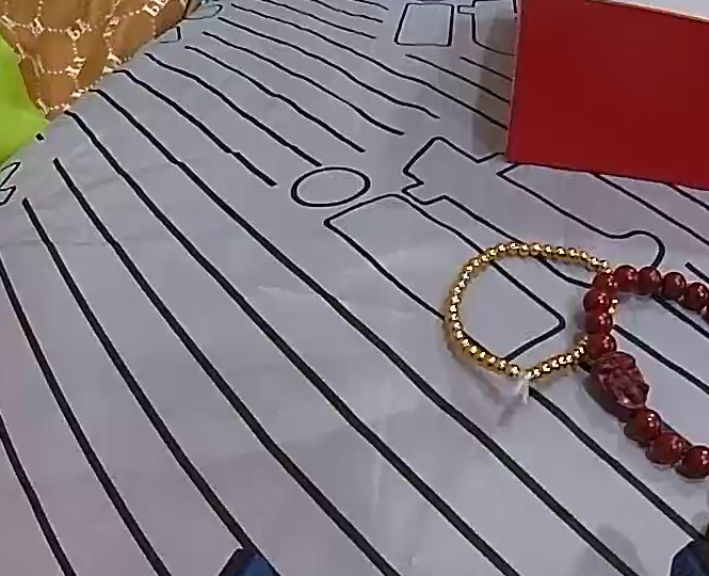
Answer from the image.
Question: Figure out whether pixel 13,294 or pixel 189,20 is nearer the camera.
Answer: pixel 13,294

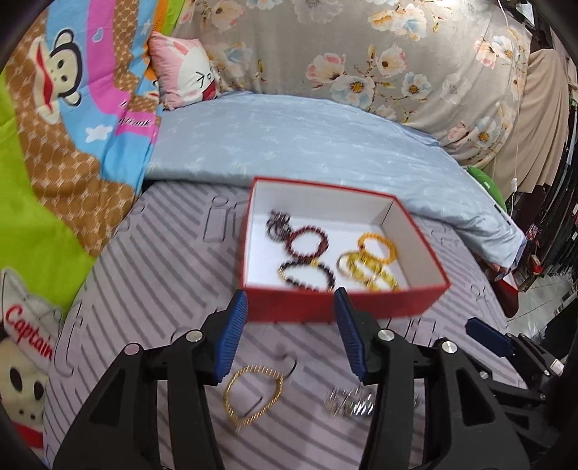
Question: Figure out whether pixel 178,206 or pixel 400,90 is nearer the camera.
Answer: pixel 178,206

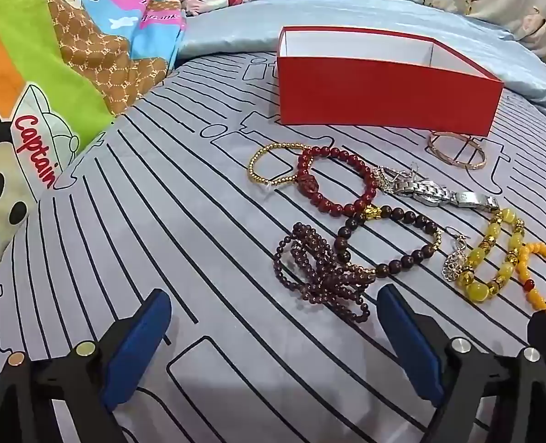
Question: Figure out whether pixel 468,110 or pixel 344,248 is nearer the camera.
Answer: pixel 344,248

